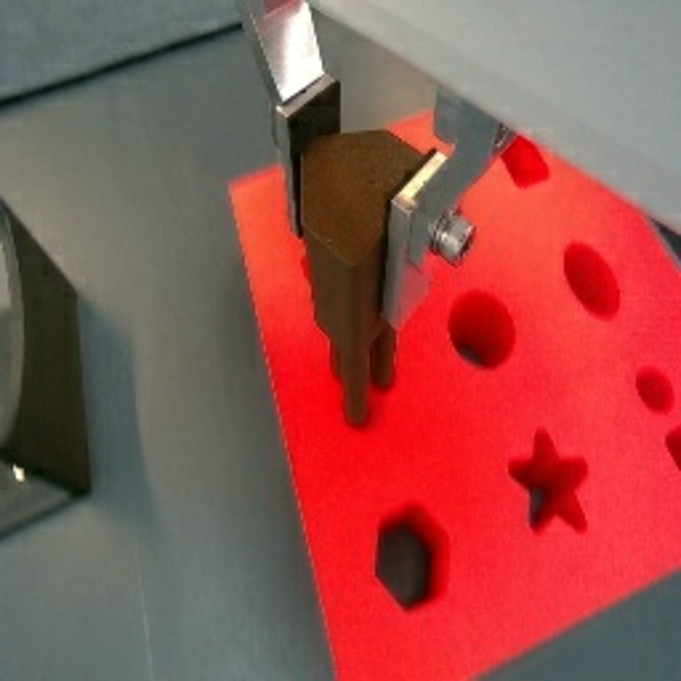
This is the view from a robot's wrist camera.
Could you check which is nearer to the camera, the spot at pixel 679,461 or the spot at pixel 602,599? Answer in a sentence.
Of the spot at pixel 679,461 and the spot at pixel 602,599, the lower depth value goes to the spot at pixel 602,599.

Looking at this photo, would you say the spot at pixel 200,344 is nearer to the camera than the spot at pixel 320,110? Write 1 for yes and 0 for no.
0

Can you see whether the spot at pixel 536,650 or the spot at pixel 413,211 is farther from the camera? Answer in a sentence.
Comparing how far the spot at pixel 536,650 and the spot at pixel 413,211 are from the camera, the farther is the spot at pixel 536,650.

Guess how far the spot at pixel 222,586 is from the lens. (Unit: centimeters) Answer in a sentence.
From the viewpoint of this photo, the spot at pixel 222,586 is 23 centimeters away.

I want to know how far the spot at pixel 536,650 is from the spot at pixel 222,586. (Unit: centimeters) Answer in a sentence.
Taking depth into account, the spot at pixel 536,650 and the spot at pixel 222,586 are 17 centimeters apart.

